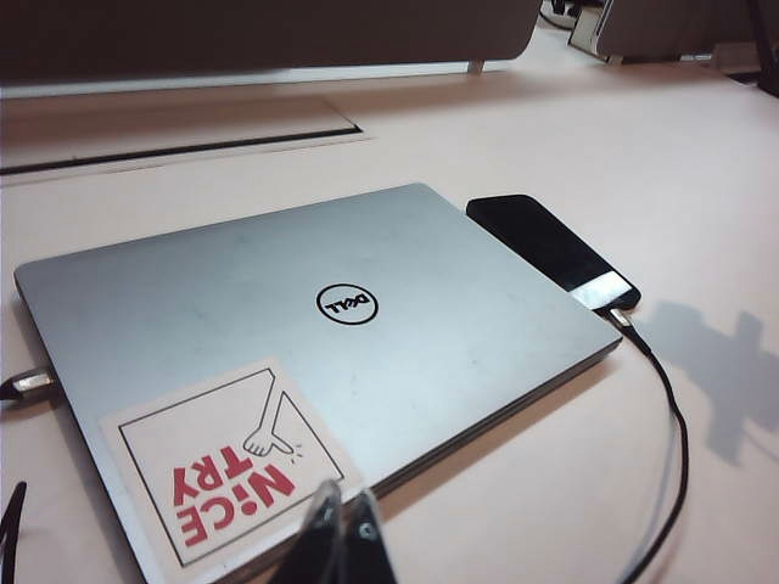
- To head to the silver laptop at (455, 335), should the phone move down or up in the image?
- down
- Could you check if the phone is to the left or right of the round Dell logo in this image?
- right
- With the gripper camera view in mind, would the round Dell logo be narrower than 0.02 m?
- no
